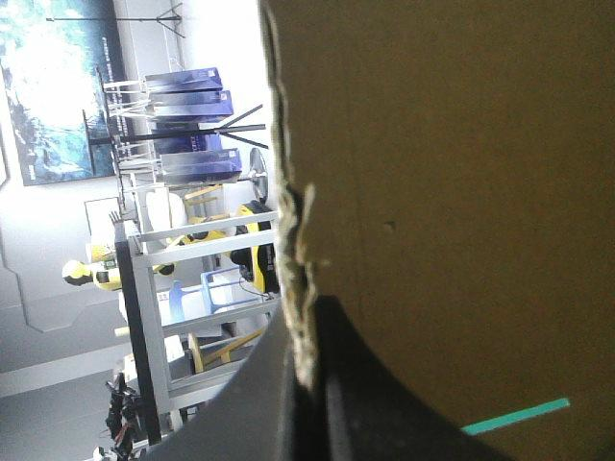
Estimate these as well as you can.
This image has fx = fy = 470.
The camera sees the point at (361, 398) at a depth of 2.9 inches.
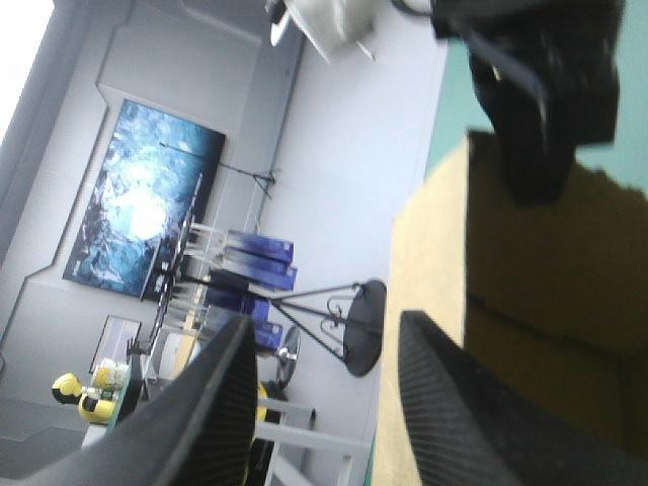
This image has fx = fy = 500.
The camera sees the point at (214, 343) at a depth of 4.0 inches.
